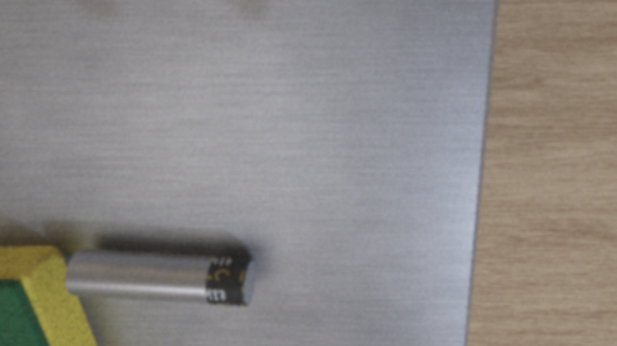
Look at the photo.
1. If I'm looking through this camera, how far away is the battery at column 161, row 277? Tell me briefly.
Depth: 7.0 in.
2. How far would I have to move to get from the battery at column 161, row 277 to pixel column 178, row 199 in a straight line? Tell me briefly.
~1.2 in
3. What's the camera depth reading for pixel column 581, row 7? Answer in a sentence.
Pixel column 581, row 7 sits about 30.6 in away.
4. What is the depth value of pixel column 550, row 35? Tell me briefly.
Looks like 31.8 in.
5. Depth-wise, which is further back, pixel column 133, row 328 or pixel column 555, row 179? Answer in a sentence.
I'd go with pixel column 555, row 179.
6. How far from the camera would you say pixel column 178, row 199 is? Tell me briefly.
Looks like 7.2 in.
